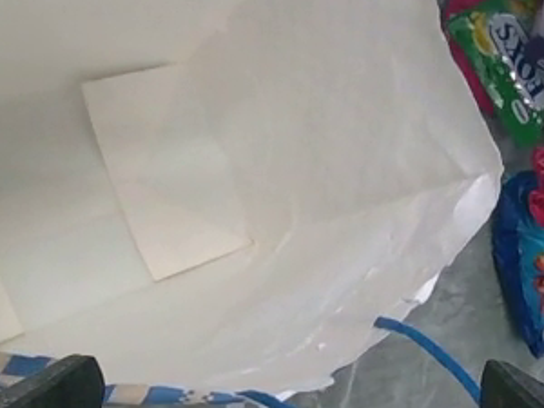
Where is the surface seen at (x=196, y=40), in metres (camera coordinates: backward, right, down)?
(-0.526, -0.053, -0.115)

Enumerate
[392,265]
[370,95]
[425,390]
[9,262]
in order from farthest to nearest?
[425,390] → [9,262] → [370,95] → [392,265]

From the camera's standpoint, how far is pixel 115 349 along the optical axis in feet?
1.641

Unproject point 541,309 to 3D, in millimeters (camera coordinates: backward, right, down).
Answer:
(-645, 253, 98)

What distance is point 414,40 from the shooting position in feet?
1.109

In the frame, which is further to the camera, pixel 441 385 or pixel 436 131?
pixel 441 385

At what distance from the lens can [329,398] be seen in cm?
57.3

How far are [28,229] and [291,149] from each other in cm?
18.6

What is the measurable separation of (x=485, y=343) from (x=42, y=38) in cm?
46.5

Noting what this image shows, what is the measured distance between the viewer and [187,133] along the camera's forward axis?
557mm

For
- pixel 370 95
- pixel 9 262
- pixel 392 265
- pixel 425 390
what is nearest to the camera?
pixel 392 265

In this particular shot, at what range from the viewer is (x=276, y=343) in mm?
322

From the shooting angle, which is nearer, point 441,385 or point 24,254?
point 24,254

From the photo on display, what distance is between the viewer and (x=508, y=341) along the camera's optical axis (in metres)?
0.679

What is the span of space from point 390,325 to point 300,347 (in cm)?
4.2

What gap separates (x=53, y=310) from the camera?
48.9 cm

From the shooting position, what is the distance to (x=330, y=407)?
1.879 feet

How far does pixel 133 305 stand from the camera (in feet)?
1.686

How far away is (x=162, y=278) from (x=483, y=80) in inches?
14.04

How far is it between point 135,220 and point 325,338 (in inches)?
10.29

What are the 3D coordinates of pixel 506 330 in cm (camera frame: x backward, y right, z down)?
(-68.0, 23.2, 12.5)

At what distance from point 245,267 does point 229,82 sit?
0.140 metres

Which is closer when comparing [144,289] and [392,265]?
[392,265]
